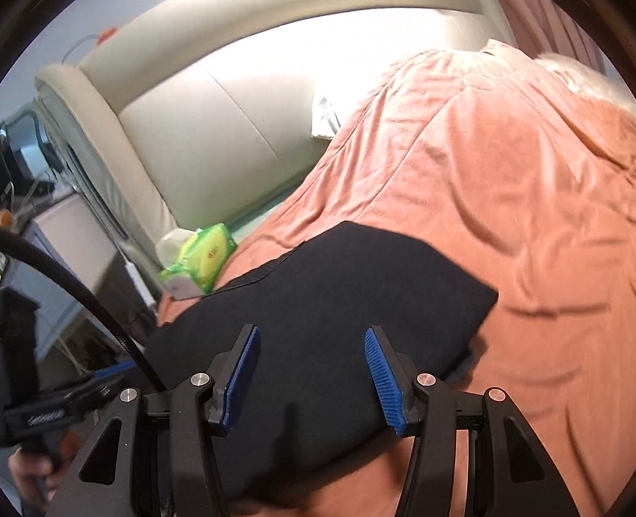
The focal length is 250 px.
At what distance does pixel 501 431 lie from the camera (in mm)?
49

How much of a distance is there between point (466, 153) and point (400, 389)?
0.275 m

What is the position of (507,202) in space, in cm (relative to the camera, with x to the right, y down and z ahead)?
(19.2, -5.8, 20.8)

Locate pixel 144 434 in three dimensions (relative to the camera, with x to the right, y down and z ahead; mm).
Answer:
(-53, 53, 52)

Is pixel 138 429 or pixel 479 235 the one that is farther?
pixel 479 235

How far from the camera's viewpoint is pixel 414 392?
73mm

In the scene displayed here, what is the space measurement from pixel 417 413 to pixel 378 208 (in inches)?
9.51

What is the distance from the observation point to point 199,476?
3.8cm

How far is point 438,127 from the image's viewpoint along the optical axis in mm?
275

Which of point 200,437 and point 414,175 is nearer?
point 200,437

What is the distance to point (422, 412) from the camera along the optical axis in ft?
0.213

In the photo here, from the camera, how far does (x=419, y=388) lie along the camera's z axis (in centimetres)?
7.2

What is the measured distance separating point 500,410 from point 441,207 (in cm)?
21.7

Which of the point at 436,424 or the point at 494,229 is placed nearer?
the point at 436,424

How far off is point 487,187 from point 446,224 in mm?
65

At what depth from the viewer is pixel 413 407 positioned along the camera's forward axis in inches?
2.67

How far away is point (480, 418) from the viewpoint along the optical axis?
0.060 meters
